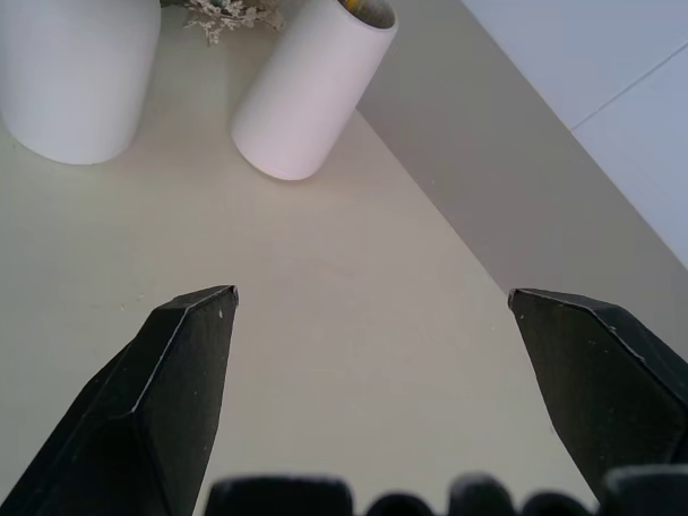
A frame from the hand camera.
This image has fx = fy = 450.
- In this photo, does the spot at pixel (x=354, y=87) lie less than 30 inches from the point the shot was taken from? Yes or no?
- yes
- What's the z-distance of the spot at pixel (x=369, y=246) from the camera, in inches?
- 16.1 inches
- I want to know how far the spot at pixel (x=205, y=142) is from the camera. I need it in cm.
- 35.7 centimetres
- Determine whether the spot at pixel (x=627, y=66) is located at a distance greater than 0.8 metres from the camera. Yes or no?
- no
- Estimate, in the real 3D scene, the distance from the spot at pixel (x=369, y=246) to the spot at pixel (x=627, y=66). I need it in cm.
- 49.4 centimetres
